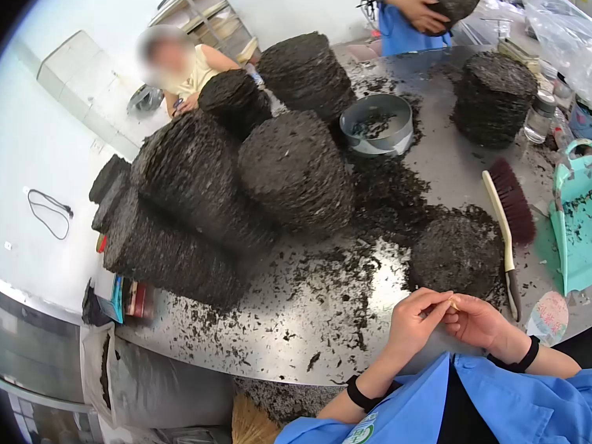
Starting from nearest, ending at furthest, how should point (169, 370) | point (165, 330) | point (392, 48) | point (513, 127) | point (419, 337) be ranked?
point (419, 337), point (513, 127), point (165, 330), point (392, 48), point (169, 370)

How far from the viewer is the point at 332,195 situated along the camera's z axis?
19.26 inches

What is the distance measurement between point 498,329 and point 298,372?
17.23 inches

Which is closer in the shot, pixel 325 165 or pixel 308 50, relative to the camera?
pixel 325 165

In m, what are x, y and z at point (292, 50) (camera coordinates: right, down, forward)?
(-0.026, -0.469, 0.542)

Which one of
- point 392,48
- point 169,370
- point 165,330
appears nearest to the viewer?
point 165,330

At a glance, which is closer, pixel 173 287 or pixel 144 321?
pixel 173 287

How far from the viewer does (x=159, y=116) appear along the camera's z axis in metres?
1.596

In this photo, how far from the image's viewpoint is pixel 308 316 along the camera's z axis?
536 millimetres

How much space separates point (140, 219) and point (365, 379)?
52.2 centimetres

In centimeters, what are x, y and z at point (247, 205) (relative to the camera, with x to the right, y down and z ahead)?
(-11.5, -3.9, 55.8)

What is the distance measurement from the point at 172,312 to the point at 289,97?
824 mm

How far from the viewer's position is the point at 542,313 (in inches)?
10.88

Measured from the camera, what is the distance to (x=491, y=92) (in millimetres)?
349

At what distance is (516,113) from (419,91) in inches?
15.95

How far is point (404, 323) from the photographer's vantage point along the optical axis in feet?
0.960

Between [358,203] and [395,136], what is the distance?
208 millimetres

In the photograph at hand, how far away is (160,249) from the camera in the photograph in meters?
0.482

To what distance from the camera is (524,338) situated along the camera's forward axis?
20.7cm

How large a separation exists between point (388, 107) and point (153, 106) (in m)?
1.664

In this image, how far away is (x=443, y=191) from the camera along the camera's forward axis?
50.7 cm

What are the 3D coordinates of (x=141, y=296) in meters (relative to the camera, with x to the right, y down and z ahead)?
(-0.716, 0.325, 0.902)

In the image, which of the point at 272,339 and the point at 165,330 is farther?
the point at 165,330
